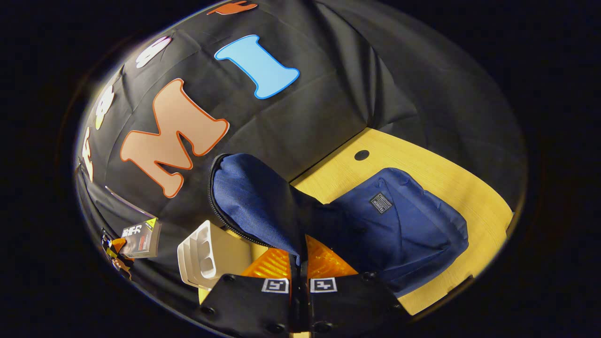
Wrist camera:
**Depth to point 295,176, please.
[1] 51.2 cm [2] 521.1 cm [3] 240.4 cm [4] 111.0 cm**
1

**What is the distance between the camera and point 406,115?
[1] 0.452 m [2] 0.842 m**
1

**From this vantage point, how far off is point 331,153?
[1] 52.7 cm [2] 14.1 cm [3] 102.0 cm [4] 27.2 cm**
1

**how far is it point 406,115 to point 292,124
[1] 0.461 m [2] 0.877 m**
1

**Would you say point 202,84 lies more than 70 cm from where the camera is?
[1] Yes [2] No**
2

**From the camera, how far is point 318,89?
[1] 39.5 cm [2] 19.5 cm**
1

